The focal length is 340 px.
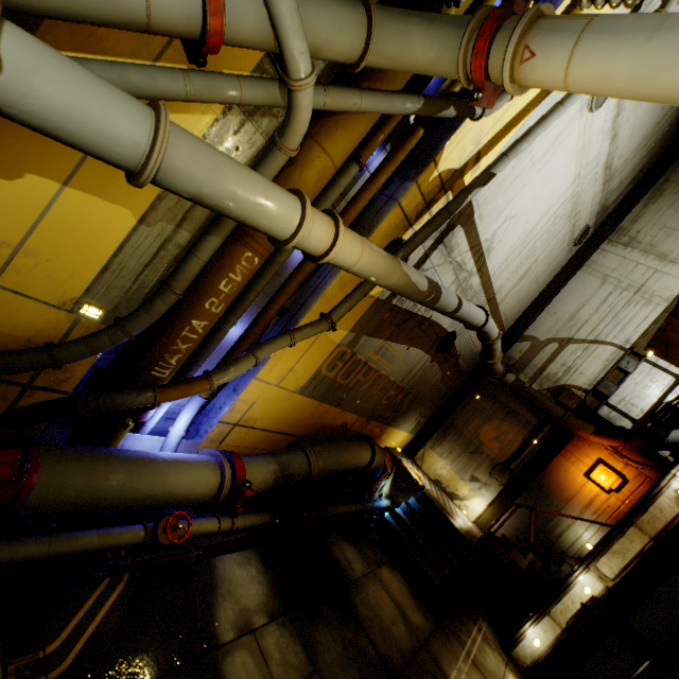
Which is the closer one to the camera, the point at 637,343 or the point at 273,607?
the point at 273,607

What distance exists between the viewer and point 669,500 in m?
7.95

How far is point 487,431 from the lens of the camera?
12.7 metres

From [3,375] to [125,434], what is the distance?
1676mm

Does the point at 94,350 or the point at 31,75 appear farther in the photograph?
the point at 94,350

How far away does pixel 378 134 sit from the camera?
498 cm

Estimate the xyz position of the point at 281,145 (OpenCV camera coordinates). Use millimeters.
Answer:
(-627, -2100, 3682)

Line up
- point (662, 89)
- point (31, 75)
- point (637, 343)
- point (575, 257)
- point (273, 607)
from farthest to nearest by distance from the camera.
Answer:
1. point (575, 257)
2. point (637, 343)
3. point (273, 607)
4. point (662, 89)
5. point (31, 75)

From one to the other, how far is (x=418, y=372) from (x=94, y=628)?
8.83 metres

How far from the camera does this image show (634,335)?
37.6 ft

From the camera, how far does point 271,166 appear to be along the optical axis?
3900 millimetres

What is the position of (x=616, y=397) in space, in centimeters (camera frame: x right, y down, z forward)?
(909, 189, 1112)

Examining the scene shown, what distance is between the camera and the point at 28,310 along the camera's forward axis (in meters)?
3.55

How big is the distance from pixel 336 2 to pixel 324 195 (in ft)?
7.14

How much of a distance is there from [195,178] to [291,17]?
151 cm

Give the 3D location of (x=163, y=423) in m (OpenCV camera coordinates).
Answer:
(-3.16, 1.52, 6.10)

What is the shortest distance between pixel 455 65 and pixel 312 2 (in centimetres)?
152

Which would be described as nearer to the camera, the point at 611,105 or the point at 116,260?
the point at 116,260

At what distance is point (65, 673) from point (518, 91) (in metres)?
6.68

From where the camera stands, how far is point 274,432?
7.55 metres

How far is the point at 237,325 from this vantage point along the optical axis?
5859 millimetres

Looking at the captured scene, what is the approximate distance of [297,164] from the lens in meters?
4.26

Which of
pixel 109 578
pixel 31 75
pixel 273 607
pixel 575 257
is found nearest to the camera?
pixel 31 75
